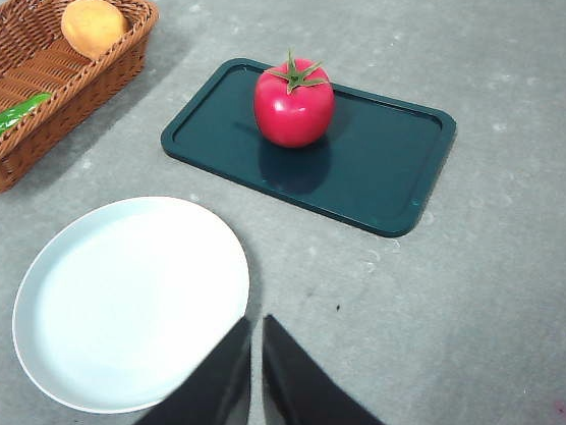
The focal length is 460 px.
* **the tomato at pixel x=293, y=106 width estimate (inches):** 3
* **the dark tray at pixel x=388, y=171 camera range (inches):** 17
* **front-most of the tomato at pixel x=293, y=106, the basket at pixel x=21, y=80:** tomato
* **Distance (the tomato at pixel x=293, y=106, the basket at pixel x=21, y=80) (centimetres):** 35
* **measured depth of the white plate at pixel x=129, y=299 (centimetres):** 37
